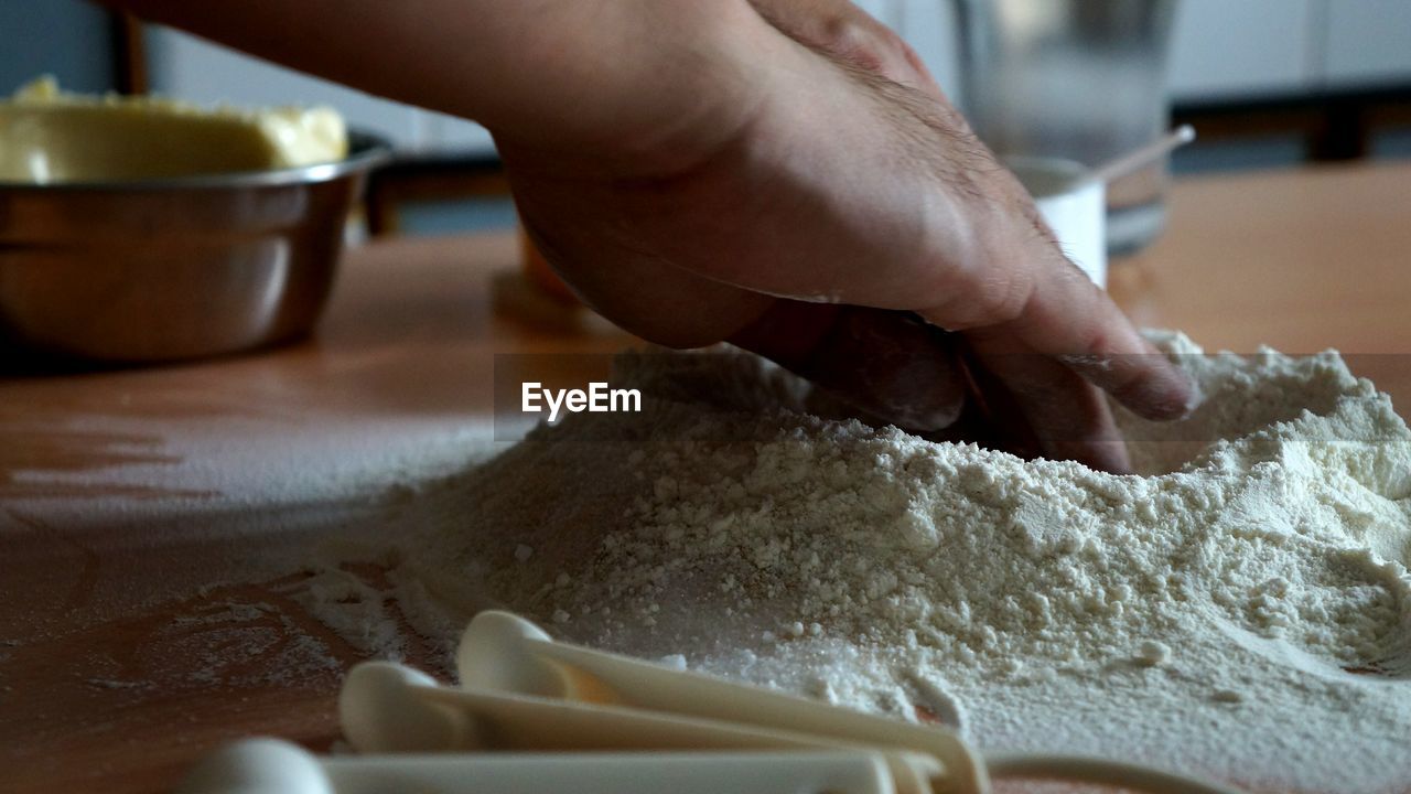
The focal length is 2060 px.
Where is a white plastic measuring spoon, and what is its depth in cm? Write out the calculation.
Pixel: (1142, 156)
Edge pixels: (1084, 181), (1194, 130)
Size in the image = sqrt((1194 - 1084)**2 + (181 - 130)**2) = 121 px
True size ~ 5.0 cm
Distance from the camera = focal length * true size / size in the image = 2060 * 5.0 / 121 = 85.1 cm
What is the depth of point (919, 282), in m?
0.58
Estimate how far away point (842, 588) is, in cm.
55.7
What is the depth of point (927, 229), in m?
0.57
